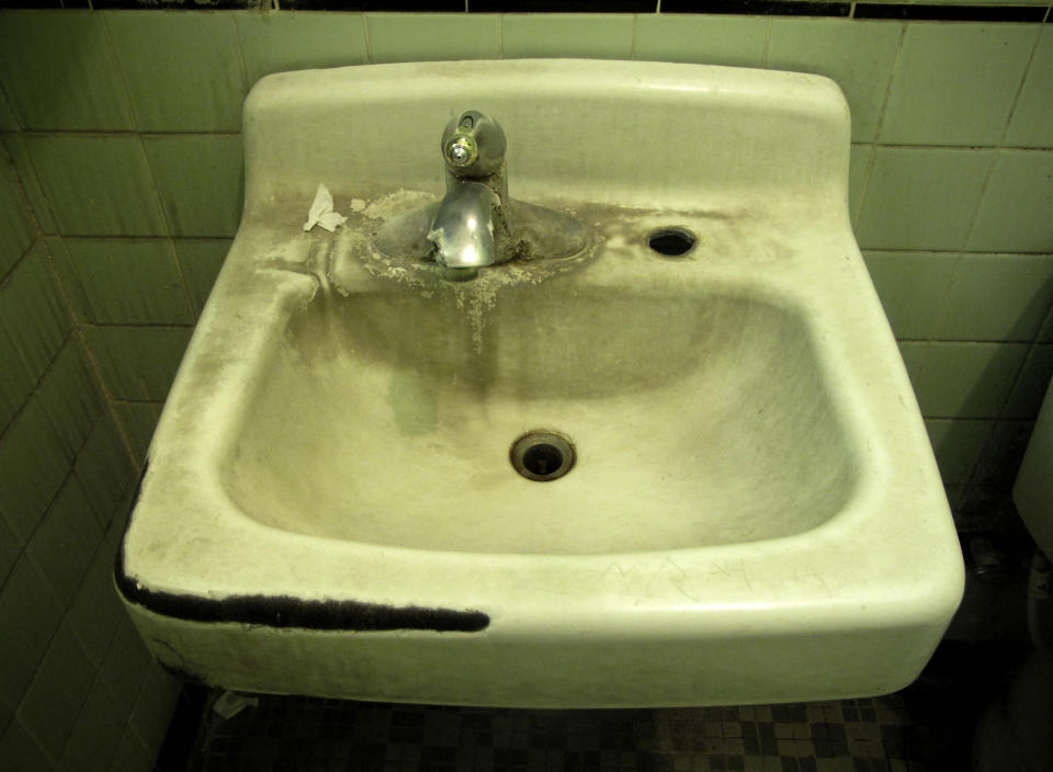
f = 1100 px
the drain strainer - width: 4.5 centimetres.
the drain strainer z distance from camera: 77.6 centimetres.
